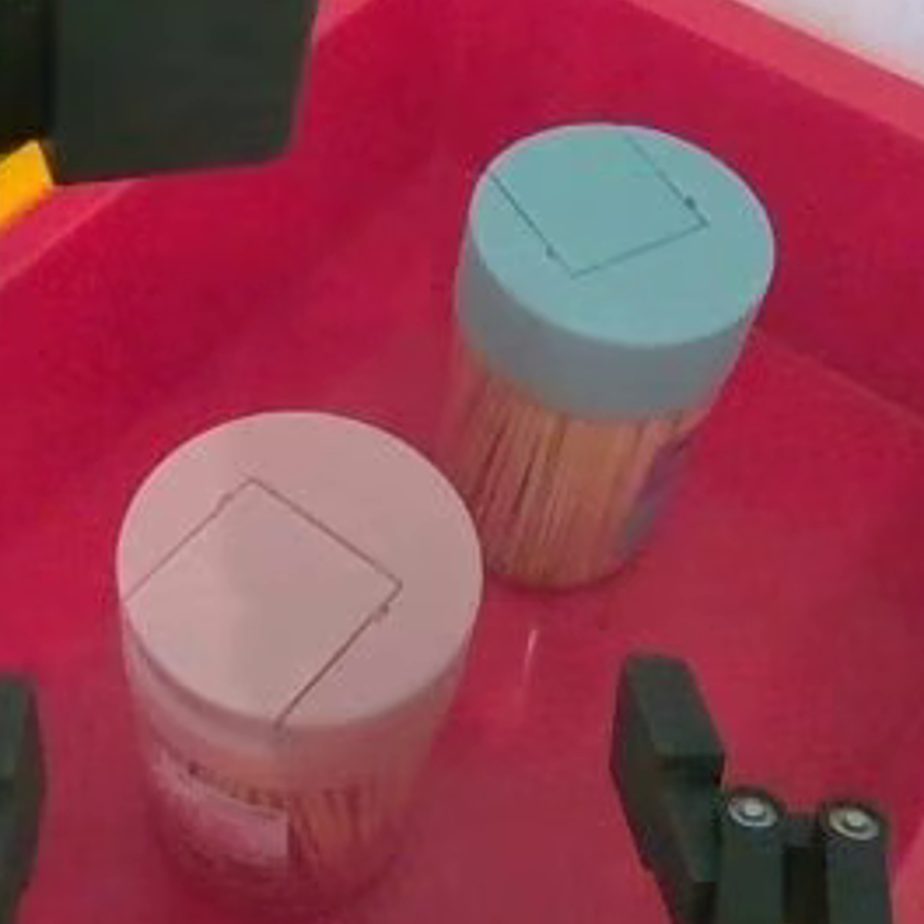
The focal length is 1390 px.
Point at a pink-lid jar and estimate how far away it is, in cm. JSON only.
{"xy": [302, 614], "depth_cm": 18.2}
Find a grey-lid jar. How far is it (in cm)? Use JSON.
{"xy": [610, 271], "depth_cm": 21.9}
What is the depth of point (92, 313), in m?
0.260
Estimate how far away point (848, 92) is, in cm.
26.9
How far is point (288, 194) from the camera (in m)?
0.297
